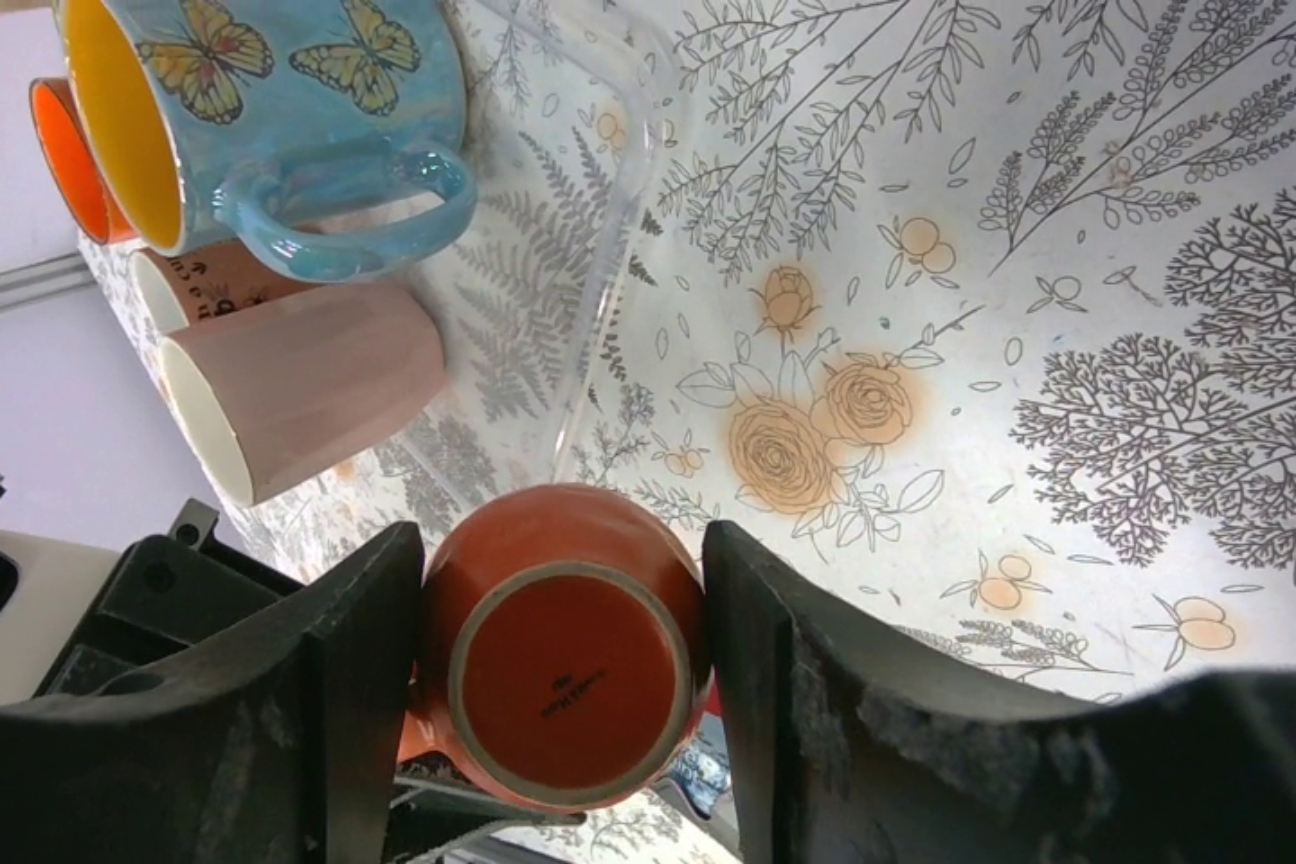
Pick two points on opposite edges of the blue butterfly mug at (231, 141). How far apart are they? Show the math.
True size ≈ 13.3 cm
Endpoints: (90, 141), (459, 141)
Size in the image = 459 - 90 = 369 px
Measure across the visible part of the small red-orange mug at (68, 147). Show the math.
True size ≈ 8.9 cm
Endpoints: (38, 80), (110, 241)
Size in the image = √((110 - 38)² + (241 - 80)²) = 176 px
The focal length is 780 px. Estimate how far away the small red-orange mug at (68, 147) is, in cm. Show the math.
Depth = focal length · true size / size in the image = 780 · 8.9 / 176 = 39.4 cm
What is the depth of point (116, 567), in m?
0.20
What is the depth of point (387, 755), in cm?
11.5
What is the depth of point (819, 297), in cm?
22.9
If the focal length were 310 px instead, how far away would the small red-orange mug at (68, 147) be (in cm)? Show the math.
Depth = focal length · true size / size in the image = 310 · 8.9 / 176 = 15.7 cm
